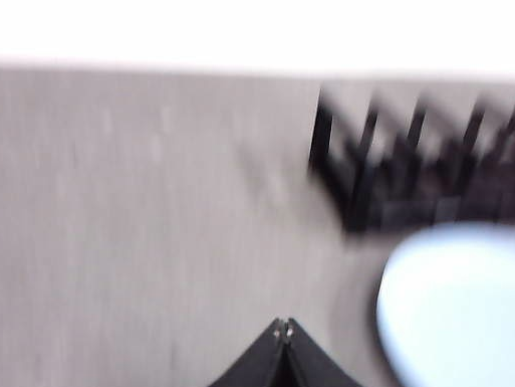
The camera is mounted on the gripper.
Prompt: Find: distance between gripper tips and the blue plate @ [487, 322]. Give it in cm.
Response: roughly 22.4 centimetres

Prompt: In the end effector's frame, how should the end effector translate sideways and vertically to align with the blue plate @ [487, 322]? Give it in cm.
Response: right: 13.7 centimetres / down: 8.6 centimetres

